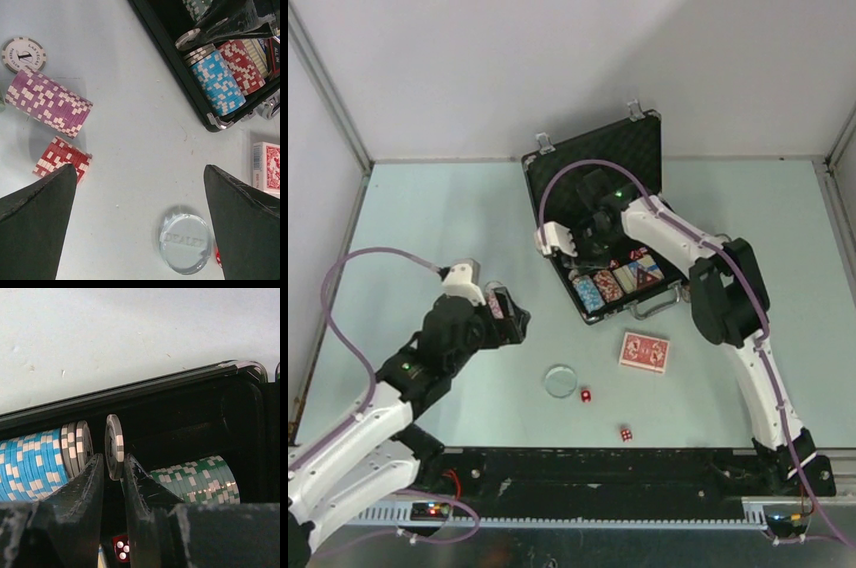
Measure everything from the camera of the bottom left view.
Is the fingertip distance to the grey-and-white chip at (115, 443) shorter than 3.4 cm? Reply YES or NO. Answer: YES
